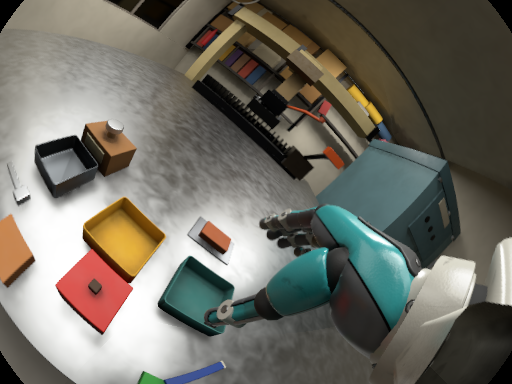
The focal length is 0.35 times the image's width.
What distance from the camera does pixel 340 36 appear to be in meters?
2.153

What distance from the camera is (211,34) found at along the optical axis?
2664 mm

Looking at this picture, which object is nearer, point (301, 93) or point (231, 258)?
point (231, 258)

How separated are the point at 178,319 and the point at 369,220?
1.851 m

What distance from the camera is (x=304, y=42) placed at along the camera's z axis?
2.695 meters

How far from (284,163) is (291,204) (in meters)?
0.998

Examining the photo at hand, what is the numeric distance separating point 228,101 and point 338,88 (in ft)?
5.542

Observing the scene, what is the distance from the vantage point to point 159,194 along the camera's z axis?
46.7 centimetres

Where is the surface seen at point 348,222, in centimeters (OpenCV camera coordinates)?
(3.5, 1.2, 6.2)

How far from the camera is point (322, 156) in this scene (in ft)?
5.649

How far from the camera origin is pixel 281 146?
2.479m

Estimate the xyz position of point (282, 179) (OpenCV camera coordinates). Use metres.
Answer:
(0.275, -0.130, 1.865)

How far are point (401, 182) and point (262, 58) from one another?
328.7 cm

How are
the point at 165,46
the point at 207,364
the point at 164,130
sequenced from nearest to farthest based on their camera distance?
the point at 207,364 < the point at 164,130 < the point at 165,46

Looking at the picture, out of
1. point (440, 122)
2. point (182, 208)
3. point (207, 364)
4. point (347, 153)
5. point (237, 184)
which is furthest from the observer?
point (347, 153)

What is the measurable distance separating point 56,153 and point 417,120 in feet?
13.642

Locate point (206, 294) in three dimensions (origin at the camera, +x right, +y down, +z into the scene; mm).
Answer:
(-111, 230, 352)

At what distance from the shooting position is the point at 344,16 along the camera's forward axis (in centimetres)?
159.3

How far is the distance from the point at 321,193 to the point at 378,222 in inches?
55.34

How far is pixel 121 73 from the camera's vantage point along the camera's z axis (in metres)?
0.779

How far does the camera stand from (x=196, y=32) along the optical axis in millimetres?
2827

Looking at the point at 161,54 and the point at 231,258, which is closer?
the point at 231,258

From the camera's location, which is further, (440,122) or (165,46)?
(165,46)
